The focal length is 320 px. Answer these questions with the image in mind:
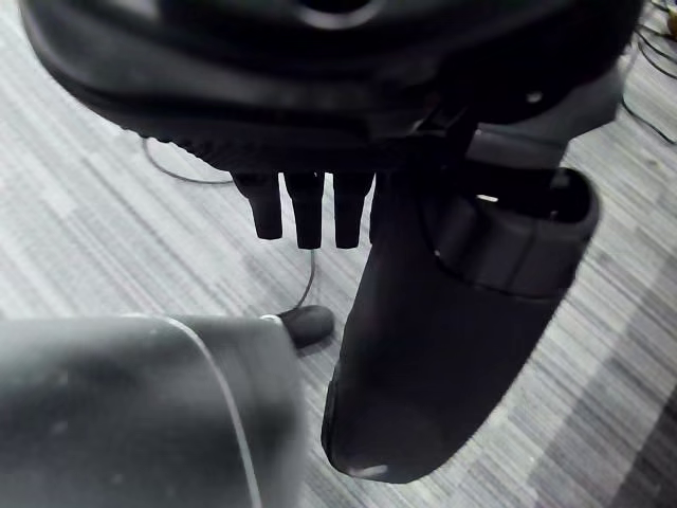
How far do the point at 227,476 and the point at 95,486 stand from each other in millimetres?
54

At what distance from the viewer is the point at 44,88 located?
719mm

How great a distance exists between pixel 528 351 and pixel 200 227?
680 millimetres

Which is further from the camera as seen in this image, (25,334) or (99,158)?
(99,158)

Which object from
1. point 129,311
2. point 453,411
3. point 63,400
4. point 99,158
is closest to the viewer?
point 453,411

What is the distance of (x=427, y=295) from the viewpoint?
66mm

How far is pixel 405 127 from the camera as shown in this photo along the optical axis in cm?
5.2

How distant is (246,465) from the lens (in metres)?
0.163

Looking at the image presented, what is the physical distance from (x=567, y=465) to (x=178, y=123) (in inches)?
30.73

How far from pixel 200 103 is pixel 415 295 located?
0.051 meters

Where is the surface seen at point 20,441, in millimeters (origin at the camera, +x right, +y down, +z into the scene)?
(-115, 61, 108)

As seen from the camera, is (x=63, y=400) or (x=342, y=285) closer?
(x=63, y=400)

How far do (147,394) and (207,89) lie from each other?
5.81 inches

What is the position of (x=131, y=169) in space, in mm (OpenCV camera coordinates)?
(-467, -203, 674)

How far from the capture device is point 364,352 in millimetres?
80

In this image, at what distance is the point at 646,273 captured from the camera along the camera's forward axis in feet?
2.358

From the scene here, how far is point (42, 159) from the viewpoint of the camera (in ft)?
2.194

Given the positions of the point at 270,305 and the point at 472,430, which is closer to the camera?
the point at 472,430

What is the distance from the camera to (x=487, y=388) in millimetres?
75

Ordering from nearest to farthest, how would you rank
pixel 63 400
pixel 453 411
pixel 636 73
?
1. pixel 453 411
2. pixel 63 400
3. pixel 636 73

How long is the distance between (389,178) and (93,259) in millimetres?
750

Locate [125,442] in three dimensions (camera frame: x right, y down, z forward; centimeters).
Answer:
(-9.1, 7.0, 12.7)

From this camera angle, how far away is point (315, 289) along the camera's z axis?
0.627 meters
